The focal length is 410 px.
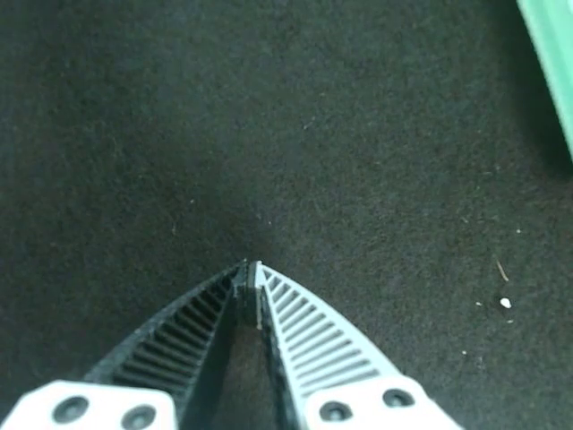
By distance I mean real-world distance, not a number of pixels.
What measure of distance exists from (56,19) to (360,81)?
0.386 ft

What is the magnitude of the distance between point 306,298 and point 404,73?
9.6 centimetres

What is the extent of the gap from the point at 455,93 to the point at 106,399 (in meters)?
0.15

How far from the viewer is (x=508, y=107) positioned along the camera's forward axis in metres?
0.15

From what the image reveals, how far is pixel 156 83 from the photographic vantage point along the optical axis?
0.16m

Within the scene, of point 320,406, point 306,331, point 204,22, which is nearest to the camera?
point 320,406

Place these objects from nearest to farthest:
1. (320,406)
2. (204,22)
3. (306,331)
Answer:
(320,406) → (306,331) → (204,22)

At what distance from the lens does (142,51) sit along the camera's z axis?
0.15 meters

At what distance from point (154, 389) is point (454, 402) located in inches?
4.85

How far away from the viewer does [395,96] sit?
0.15 meters

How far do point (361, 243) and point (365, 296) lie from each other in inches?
0.80

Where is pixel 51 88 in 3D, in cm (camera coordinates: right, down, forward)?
(-8.6, -4.6, 15.6)

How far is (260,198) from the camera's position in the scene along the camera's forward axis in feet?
0.51

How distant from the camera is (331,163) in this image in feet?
0.51

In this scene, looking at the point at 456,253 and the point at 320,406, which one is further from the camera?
the point at 456,253

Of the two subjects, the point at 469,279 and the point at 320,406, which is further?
the point at 469,279

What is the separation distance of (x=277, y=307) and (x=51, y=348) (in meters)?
0.09

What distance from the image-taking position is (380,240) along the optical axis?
156 mm

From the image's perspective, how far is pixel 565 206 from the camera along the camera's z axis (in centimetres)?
15.5

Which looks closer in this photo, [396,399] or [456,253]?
[396,399]

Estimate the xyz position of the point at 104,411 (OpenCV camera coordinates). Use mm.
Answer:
(-30, 35, 71)

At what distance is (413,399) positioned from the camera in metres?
0.08

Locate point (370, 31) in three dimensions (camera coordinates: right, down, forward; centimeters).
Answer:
(3.5, -6.7, 15.4)
